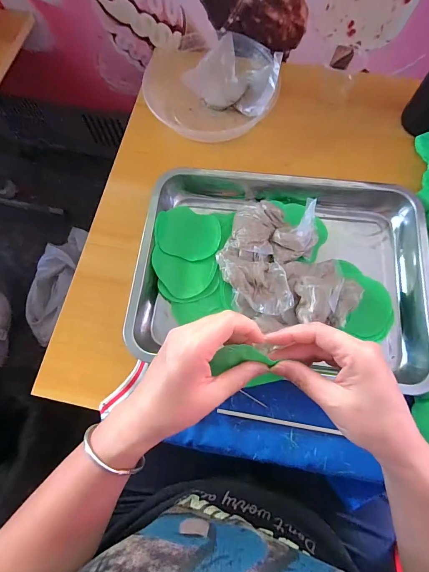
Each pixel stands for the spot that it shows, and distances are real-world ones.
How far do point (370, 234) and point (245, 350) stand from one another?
300mm

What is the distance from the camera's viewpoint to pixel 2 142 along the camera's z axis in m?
1.086

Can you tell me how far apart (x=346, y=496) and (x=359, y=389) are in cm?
25.1

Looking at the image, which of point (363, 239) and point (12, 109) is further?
point (12, 109)

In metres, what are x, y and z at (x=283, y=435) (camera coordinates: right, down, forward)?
(0.081, 0.174, 0.365)

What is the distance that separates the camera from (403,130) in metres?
0.517

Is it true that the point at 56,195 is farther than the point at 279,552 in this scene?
Yes

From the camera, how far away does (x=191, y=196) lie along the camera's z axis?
18.45 inches

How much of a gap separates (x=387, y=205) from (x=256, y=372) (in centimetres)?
33.3

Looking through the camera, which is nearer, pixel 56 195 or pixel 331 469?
pixel 331 469

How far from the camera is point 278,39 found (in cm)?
54.5

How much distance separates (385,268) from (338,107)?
0.333 m

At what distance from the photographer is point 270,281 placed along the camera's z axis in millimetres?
379

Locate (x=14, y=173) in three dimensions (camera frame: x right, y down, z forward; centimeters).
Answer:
(-72.5, -40.8, 113.6)

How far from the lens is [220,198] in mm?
471

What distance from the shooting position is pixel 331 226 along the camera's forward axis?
45.0 centimetres

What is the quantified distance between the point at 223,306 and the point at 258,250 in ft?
0.274

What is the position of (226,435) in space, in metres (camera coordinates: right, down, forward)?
(0.014, 0.174, 0.365)

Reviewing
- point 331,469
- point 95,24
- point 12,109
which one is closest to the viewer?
point 331,469

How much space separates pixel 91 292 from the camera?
42.3 centimetres

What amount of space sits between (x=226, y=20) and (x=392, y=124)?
33.2 centimetres

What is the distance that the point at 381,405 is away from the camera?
0.222 metres

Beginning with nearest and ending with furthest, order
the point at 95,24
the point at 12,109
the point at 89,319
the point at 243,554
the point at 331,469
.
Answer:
the point at 243,554 → the point at 331,469 → the point at 89,319 → the point at 95,24 → the point at 12,109
